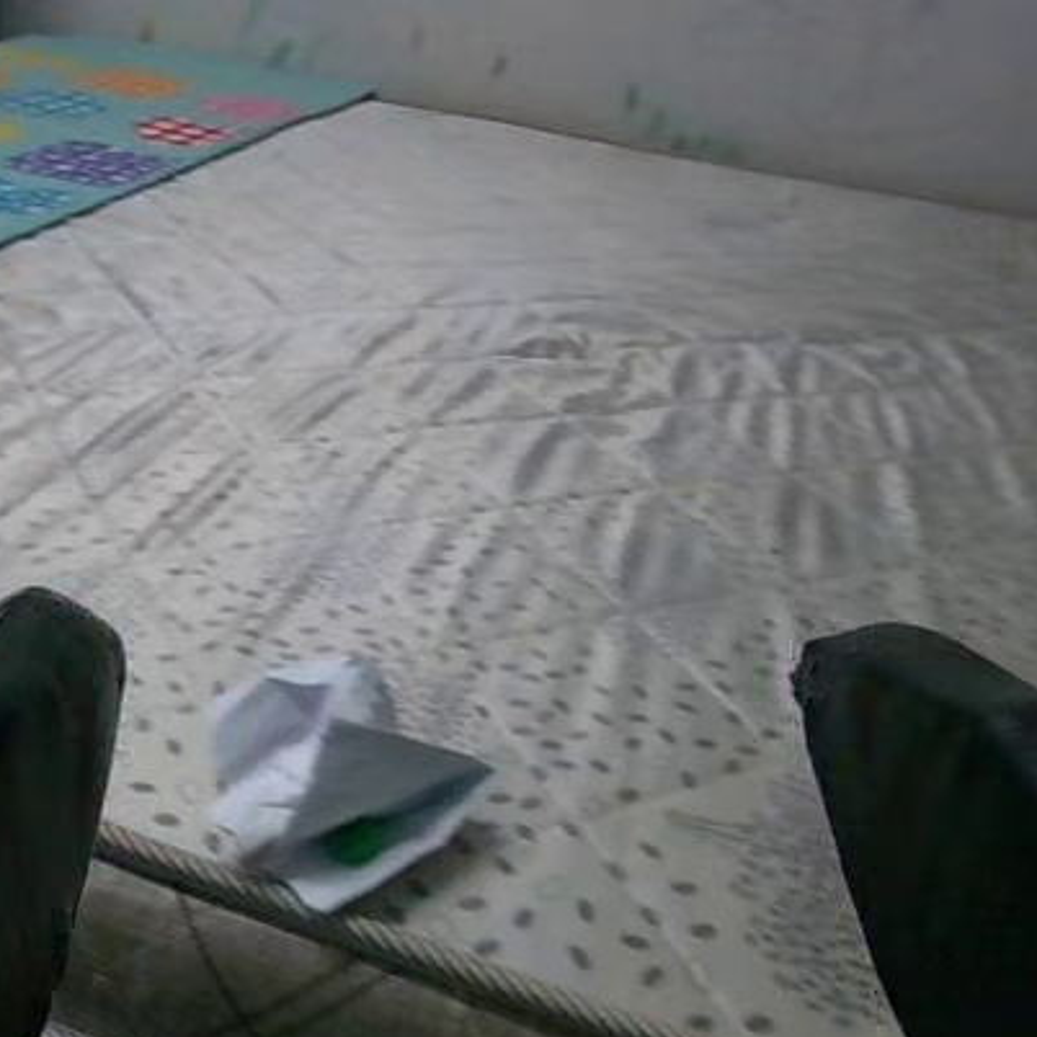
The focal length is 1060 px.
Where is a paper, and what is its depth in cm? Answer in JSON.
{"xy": [334, 800], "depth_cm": 33.0}
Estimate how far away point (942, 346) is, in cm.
86.4
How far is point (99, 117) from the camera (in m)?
1.201
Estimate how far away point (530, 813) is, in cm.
37.3
